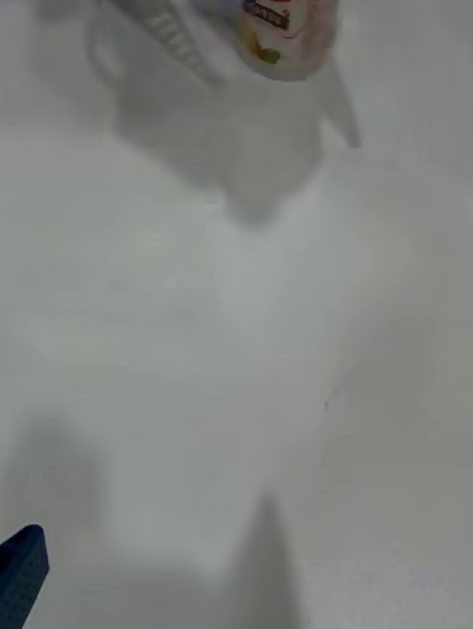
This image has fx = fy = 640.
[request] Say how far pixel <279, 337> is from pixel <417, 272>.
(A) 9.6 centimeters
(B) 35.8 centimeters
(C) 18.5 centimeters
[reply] (A) 9.6 centimeters
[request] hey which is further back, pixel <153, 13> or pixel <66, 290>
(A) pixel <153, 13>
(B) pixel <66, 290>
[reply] (A) pixel <153, 13>
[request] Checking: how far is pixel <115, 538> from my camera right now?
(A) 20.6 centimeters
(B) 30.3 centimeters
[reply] (B) 30.3 centimeters
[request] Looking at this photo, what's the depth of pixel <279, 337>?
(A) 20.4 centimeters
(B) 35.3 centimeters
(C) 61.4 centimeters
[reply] (B) 35.3 centimeters
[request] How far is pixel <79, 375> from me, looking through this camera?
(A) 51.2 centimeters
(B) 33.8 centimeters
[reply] (B) 33.8 centimeters
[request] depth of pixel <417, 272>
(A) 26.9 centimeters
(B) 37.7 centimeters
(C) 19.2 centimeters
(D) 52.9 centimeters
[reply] (B) 37.7 centimeters
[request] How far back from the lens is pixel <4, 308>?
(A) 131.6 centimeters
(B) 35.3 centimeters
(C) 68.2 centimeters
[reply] (B) 35.3 centimeters
